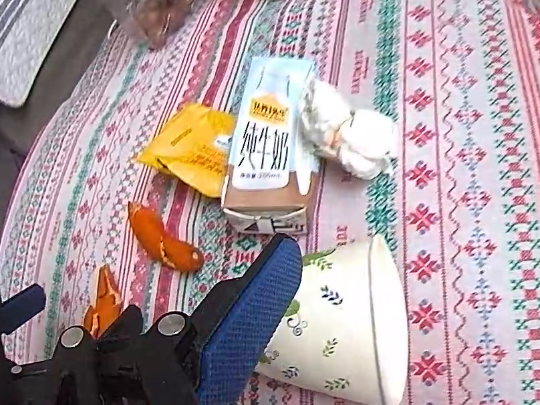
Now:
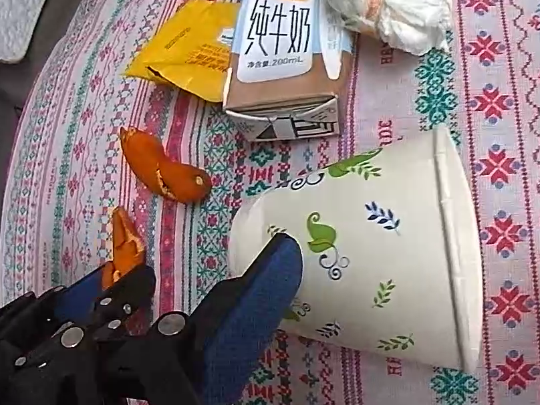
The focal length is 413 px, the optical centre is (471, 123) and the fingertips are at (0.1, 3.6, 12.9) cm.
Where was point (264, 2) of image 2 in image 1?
[254, 125]
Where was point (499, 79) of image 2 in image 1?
[429, 200]
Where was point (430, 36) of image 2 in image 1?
[378, 164]
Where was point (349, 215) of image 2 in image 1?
[310, 293]
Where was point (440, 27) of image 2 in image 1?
[386, 157]
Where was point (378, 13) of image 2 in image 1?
[339, 145]
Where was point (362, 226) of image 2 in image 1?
[317, 302]
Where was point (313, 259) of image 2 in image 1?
[283, 321]
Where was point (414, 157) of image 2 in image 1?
[355, 258]
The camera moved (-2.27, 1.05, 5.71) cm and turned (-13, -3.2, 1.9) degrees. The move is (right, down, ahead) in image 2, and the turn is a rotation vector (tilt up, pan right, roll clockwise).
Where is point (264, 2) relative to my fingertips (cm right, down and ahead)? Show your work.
Match in image 1: (254, 125)
Lens distortion: too large to triangulate
Estimated depth ≈ 16.9 cm
Right of the camera ≈ -9.6 cm
Down from the camera ≈ -5.7 cm
From the fingertips = (right, down, depth) - fingertips = (-9.6, -5.7, 16.9) - (0.1, 3.6, 12.9) = (-9.7, -9.3, 4.0) cm
Between the fingers? no
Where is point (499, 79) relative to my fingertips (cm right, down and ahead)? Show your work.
Match in image 1: (429, 200)
Lens distortion: small
With the camera's turn undone = (429, 200) rotated by (13, 3.2, -1.9) degrees = (454, 106)
Parallax in x = 454 - 499 = -45 px
Pixels from centre = 454 - 471 = -17 px
Depth = (focal length × move right - pixels from centre × move ahead) / parallax = (413 × (-2.27) - (-17) × 5.71) / (-45) = (-937.51 - (-97.07)) / (-45) = -840.44 / (-45) = 18.7 cm
Right of the camera = (x - centre x) × depth / focal length = (499 - 471) × 18.7 / 413 = 1.3 cm
Down from the camera = (y - centre y) × depth / focal length = (79 - 123) × 18.7 / 413 = -2.0 cm
From the fingertips = (right, down, depth) - fingertips = (1.3, -2.0, 18.7) - (0.1, 3.6, 12.9) = (1.2, -5.6, 5.8) cm
Between the fingers? no
